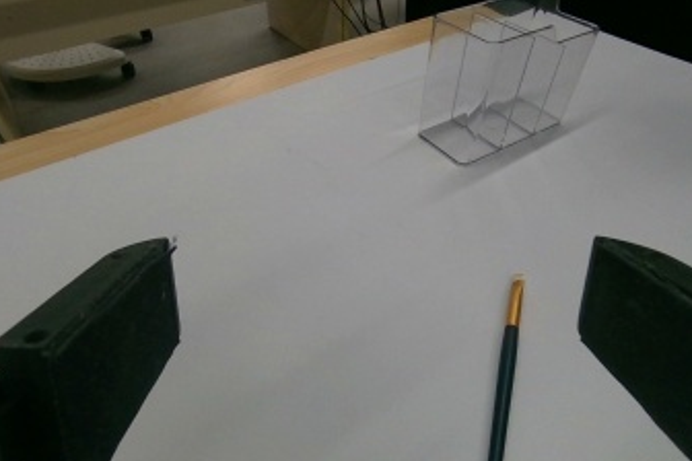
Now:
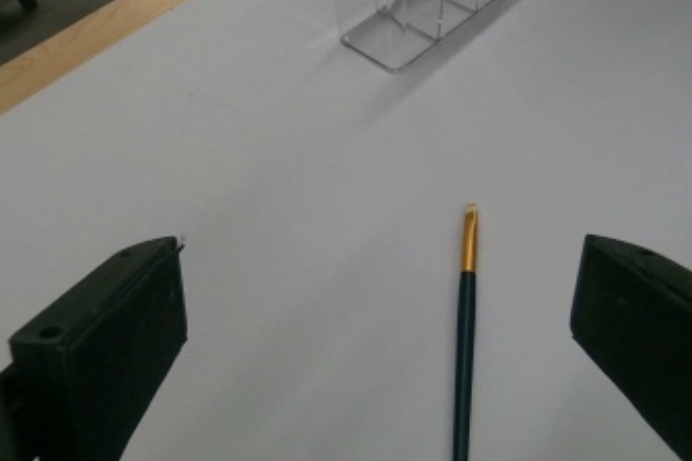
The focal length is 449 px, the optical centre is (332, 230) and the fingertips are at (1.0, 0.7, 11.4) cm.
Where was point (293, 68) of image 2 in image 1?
[376, 148]
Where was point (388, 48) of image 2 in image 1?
[458, 147]
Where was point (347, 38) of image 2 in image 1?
[424, 133]
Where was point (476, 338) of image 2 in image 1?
[515, 382]
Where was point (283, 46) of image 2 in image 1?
[370, 130]
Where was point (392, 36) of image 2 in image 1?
[463, 139]
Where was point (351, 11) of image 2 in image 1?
[430, 115]
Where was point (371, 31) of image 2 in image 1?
[445, 133]
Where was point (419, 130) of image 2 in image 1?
[477, 212]
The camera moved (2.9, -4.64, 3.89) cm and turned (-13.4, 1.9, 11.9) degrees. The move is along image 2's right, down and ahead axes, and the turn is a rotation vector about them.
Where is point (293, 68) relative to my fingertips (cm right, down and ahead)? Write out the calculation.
Same point in image 1: (376, 148)
Lens distortion: small
Corrected for the turn = (376, 148) rotated by (13.4, -1.9, -11.9) degrees = (333, 27)
Shift in y = 27 − 68 = -41 px
Pixels from centre = 27 − 230 = -203 px
Depth = (focal length × move down − pixels from centre × move ahead) ÷ shift = (449 × (-4.64) − (-203) × 3.89) ÷ (-41) = (-2083.36 − (-789.67)) ÷ (-41) = -1293.69 ÷ (-41) = 31.6 cm
Right of the camera = (x − centre x) × depth ÷ focal length = (293 − 332) × 31.6 ÷ 449 = -2.7 cm
Down from the camera = (y − centre y) × depth ÷ focal length = (68 − 230) × 31.6 ÷ 449 = -11.4 cm
From the fingertips = (right, down, depth) − fingertips = (-2.7, -11.4, 31.6) − (1.0, 0.7, 11.4) = (-3.7, -12.1, 20.2) cm
Between the fingers? no
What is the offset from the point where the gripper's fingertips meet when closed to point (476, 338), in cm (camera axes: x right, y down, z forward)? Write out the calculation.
Same point in image 1: (515, 382)
Lens distortion: small
Corrected for the turn = (515, 382) rotated by (13.4, -1.9, -11.9) degrees = (506, 235)
Shift in y = 235 − 338 = -103 px
Pixels from centre = 235 − 230 = 5 px
Depth = (focal length × move down − pixels from centre × move ahead) ÷ shift = (449 × (-4.64) − 5 × 3.89) ÷ (-103) = (-2083.36 − 19.45) ÷ (-103) = -2102.81 ÷ (-103) = 20.4 cm
Right of the camera = (x − centre x) × depth ÷ focal length = (476 − 332) × 20.4 ÷ 449 = 6.5 cm
Down from the camera = (y − centre y) × depth ÷ focal length = (338 − 230) × 20.4 ÷ 449 = 4.9 cm
From the fingertips = (right, down, depth) − fingertips = (6.5, 4.9, 20.4) − (1.0, 0.7, 11.4) = (5.5, 4.2, 9.0) cm
Between the fingers? no
